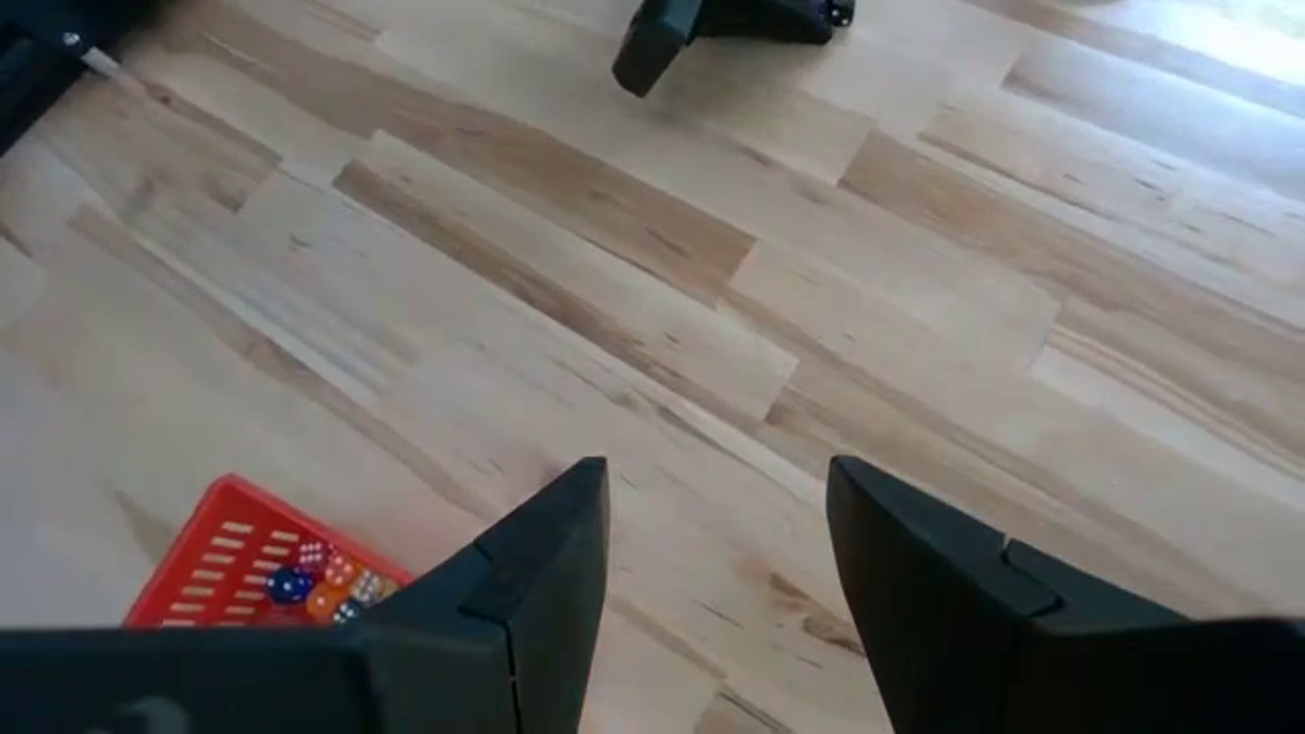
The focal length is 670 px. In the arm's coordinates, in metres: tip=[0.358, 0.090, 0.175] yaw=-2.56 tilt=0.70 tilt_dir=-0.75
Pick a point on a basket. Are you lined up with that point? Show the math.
Basket: at (241, 537)
Going straight down, the gripper lands at: (778, 546)
Gap right in the image ≈ -0.225 m
Gap up in the image ≈ 0.001 m
Image right, in the arm's axes = (cos(yaw), sin(yaw)) = (cos(-2.56), sin(-2.56)) = (-0.836, -0.549)
Image up, in the arm's axes = (-sin(yaw), cos(yaw)) = (0.549, -0.836)
Move = gap right × image right + gap up × image up = -0.225 × (-0.836, -0.549) + 0.001 × (0.549, -0.836) = (0.189, 0.123) m
New position = tip + move = (0.358, 0.090) + (0.189, 0.123) = (0.547, 0.213) m
Distance to move = √(0.189² + 0.123²) = 0.225 m
Lined up (within 0.02 m)? 0.225 ≥ 0.02, so no
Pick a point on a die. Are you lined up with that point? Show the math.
Die: at (292, 582)
Going straight down, the gripper lands at: (778, 546)
Gap right in the image ≈ -0.215 m
Gap up in the image ≈ -0.018 m
Image right, in the arm's axes = (cos(yaw), sin(yaw)) = (cos(-2.56), sin(-2.56)) = (-0.836, -0.549)
Image up, in the arm's axes = (-sin(yaw), cos(yaw)) = (0.549, -0.836)
Move = gap right × image right + gap up × image up = -0.215 × (-0.836, -0.549) + (-0.018) × (0.549, -0.836) = (0.170, 0.133) m
New position = tip + move = (0.358, 0.090) + (0.170, 0.133) = (0.528, 0.223) m
Distance to move = √(0.170² + 0.133²) = 0.216 m
Lined up (within 0.02 m)? 0.216 ≥ 0.02, so no
